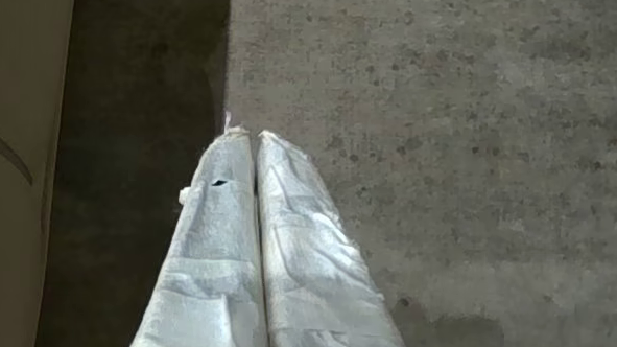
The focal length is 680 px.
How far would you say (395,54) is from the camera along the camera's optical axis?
2.387 feet

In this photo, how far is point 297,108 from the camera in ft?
2.295

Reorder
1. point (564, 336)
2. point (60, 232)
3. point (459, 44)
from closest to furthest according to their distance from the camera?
point (60, 232) < point (564, 336) < point (459, 44)

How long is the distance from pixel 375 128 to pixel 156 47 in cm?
23.8

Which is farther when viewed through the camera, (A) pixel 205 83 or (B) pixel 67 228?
(A) pixel 205 83

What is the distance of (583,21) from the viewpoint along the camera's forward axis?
0.765m

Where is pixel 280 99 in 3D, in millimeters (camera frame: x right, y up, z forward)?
(-31, 74, 700)

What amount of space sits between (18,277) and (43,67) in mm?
137

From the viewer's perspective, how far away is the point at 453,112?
28.39 inches

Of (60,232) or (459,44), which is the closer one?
(60,232)

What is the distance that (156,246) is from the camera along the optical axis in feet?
2.102

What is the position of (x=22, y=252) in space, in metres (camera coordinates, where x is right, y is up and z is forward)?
(-0.185, -0.051, 0.415)

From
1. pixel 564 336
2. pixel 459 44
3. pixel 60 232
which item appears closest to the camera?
pixel 60 232

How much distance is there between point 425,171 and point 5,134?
1.437ft

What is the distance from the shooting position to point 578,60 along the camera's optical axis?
0.754 metres

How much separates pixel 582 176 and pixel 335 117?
24.6 cm

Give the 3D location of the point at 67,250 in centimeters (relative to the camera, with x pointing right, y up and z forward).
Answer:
(-23.3, -7.5, 62.7)

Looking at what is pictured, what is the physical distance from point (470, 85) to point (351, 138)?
0.443 feet

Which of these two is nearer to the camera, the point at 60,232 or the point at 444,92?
the point at 60,232

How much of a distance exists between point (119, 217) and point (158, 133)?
0.094 meters

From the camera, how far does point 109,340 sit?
0.615 meters

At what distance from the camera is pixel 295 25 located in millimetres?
721

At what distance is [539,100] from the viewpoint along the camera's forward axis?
73.6cm
